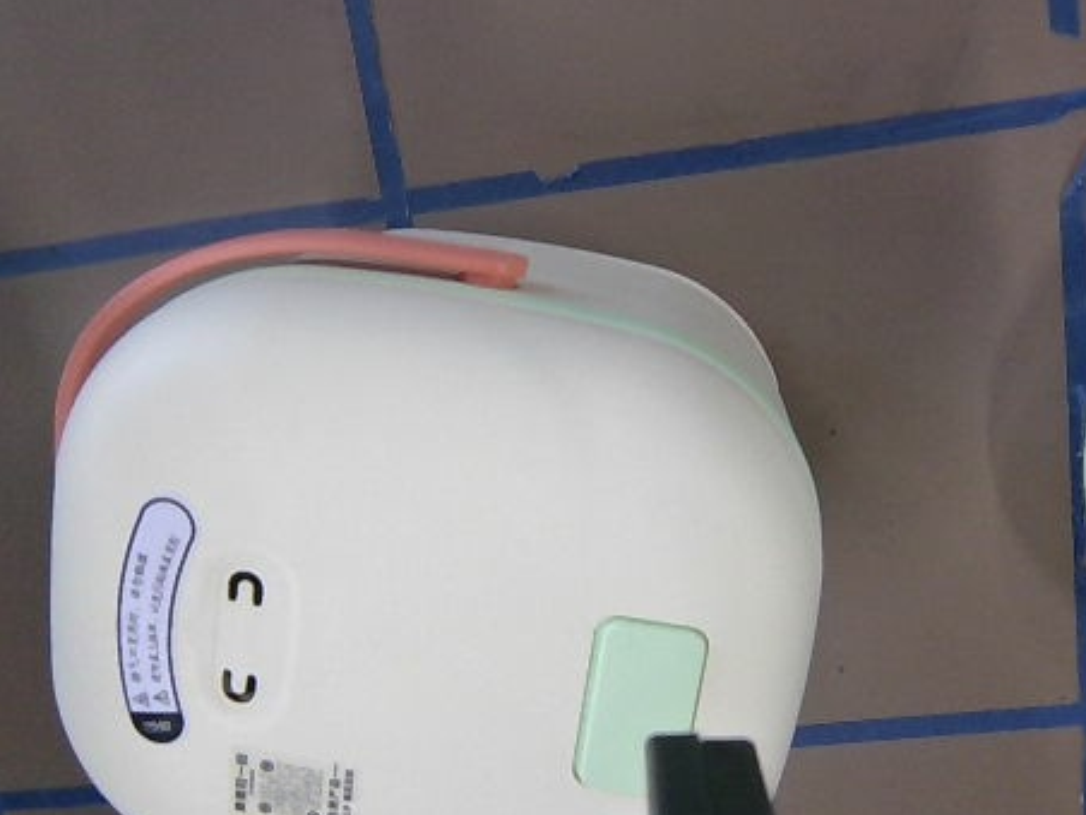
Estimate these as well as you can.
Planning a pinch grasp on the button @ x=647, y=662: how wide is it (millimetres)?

The real-world width of the button @ x=647, y=662 is close to 25 mm.

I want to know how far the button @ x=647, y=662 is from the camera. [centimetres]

The button @ x=647, y=662 has a depth from the camera of 25.3 cm.

